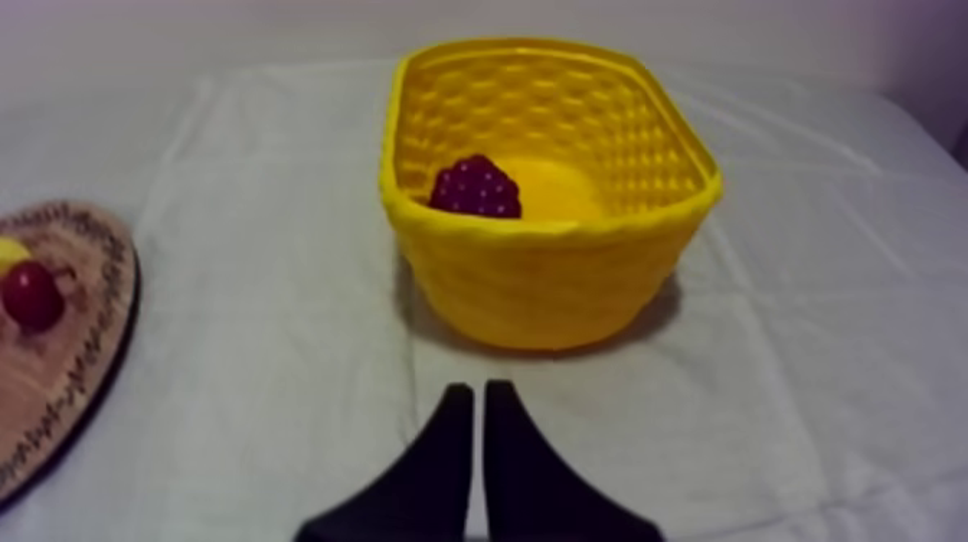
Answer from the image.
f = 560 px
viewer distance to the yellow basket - 10.2 inches
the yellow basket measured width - 6.2 inches
